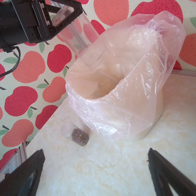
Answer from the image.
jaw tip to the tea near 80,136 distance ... 0.37 metres.
